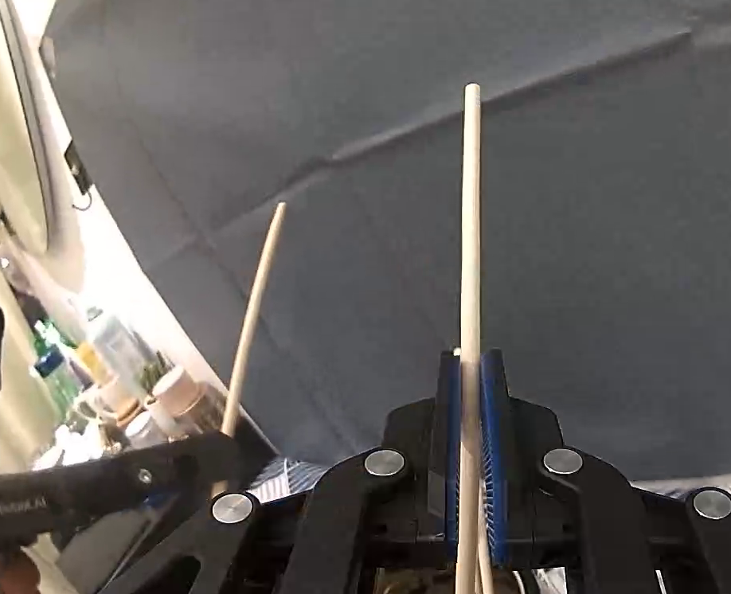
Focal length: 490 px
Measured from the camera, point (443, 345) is 34 cm away.
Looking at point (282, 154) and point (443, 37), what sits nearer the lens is point (443, 37).
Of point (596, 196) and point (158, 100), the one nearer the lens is point (596, 196).
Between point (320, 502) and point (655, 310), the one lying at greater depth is point (655, 310).
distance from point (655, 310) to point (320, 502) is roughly 23 cm
